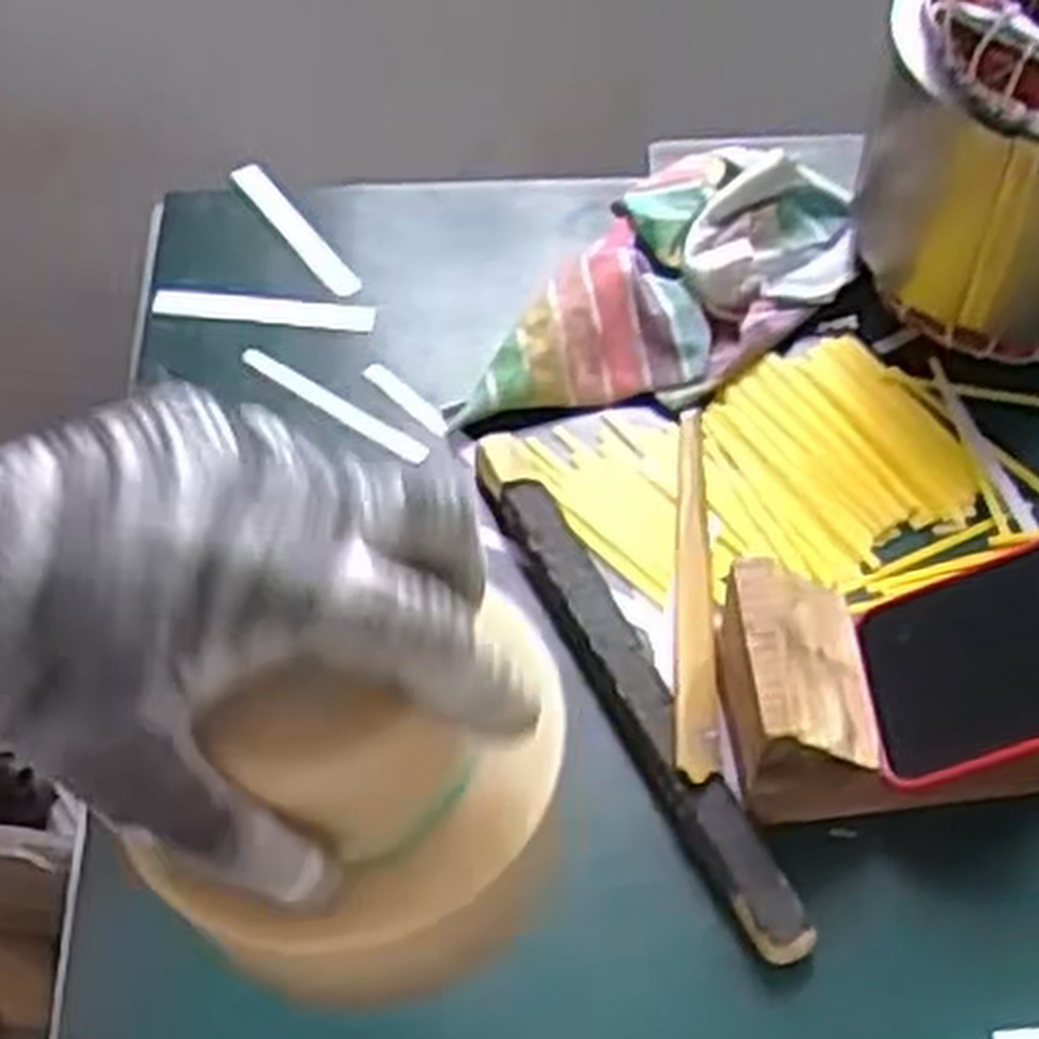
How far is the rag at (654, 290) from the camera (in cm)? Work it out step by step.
Edge pixels: (460, 432), (829, 181)
Physical size ≈ 21.1 cm
Size in the image = √((829 − 460)² + (432 − 181)²) = 446 px
Focal length ≈ 1420 px
Distance = focal length × physical size ÷ size in the image = 1420 × 21.1 ÷ 446 = 67.2 cm
